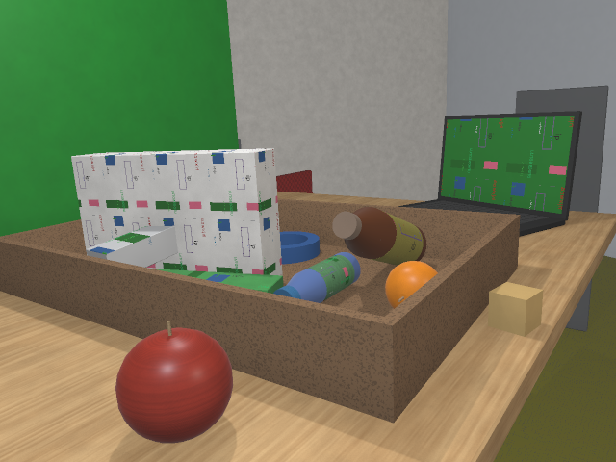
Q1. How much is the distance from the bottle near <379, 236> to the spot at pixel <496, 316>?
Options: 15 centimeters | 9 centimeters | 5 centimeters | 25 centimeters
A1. 15 centimeters

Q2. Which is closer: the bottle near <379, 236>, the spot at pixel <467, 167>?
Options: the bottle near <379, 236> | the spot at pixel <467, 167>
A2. the bottle near <379, 236>

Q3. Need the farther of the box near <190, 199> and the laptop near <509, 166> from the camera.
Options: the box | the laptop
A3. the laptop

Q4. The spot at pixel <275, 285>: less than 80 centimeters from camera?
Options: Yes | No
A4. Yes

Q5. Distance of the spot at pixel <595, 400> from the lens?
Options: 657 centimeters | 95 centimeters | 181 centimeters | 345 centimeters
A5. 181 centimeters

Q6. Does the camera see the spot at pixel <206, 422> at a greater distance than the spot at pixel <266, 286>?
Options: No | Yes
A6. No

